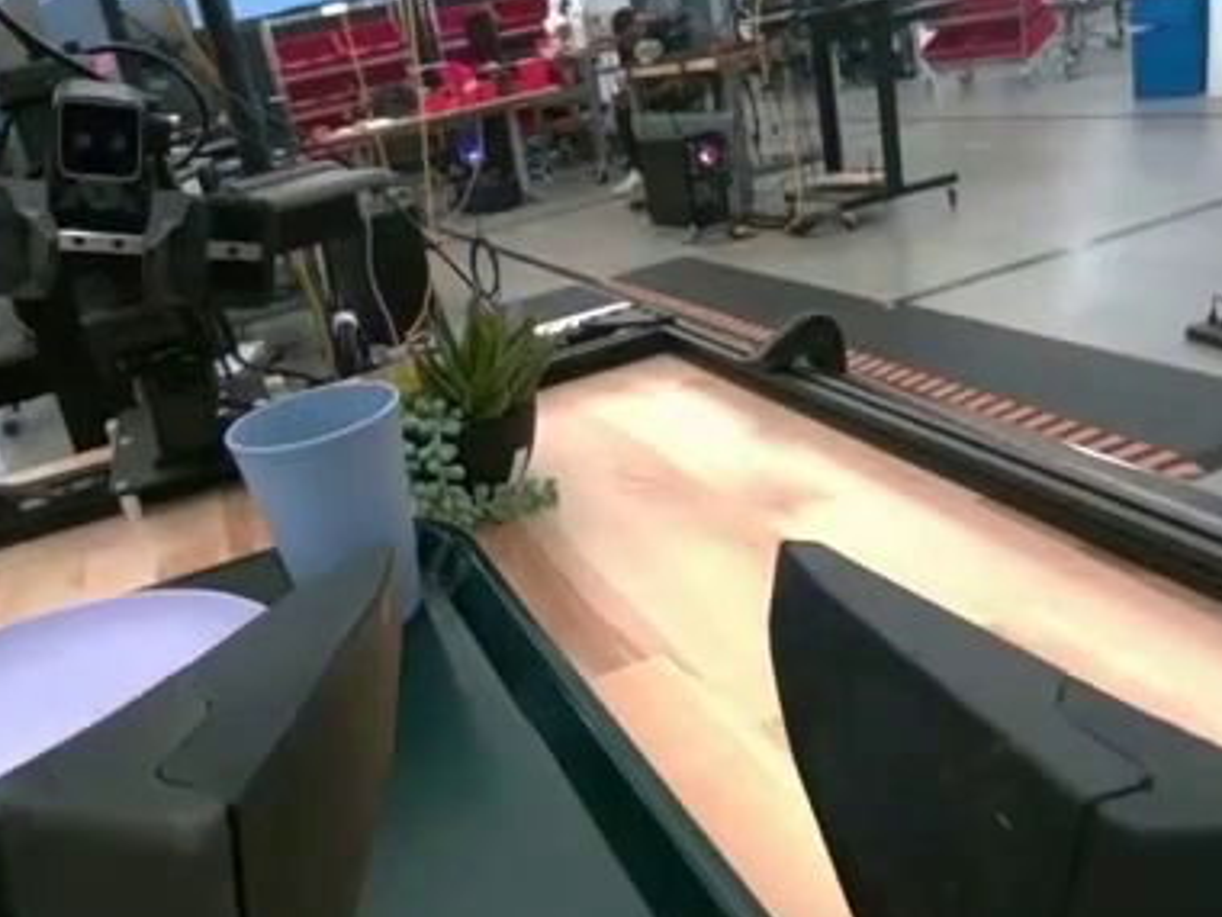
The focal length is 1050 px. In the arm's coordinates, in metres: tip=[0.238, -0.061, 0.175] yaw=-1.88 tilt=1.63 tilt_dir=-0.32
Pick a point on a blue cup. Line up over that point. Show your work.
Blue cup: at (316, 442)
Spot straight below the gripper: below the picture
Gap right in the picture ≈ -0.104 m
Gap up in the picture ≈ 0.339 m
Picture right, in the arm's axes = (cos(yaw), sin(yaw)) = (cos(-1.88), sin(-1.88)) = (-0.304, -0.953)
Picture up, in the arm's axes = (-sin(yaw), cos(yaw)) = (0.953, -0.304)
Move = gap right · picture right + gap up · picture up = -0.104 · (-0.304, -0.953) + 0.339 · (0.953, -0.304) = (0.355, -0.004) m
New position = tip + move = (0.238, -0.061) + (0.355, -0.004) = (0.593, -0.065) m
Distance to move = √(0.355² + (-0.004)²) = 0.355 m
Lined up to begin with (within 0.02 m)? 0.355 ≥ 0.02, so no
